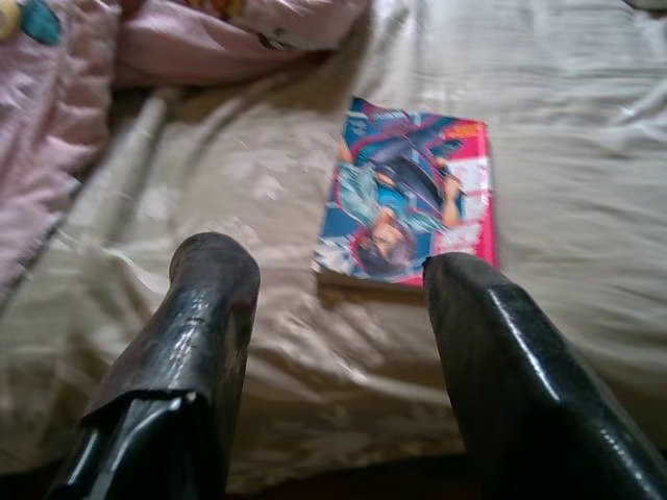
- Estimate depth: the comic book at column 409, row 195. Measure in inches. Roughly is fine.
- 14in
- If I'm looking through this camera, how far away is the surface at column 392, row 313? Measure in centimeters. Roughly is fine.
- 32cm
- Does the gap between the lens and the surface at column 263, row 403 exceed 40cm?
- no
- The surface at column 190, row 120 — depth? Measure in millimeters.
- 417mm
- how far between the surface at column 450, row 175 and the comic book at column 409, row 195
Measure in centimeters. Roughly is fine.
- 5cm
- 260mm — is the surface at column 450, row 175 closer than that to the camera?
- no
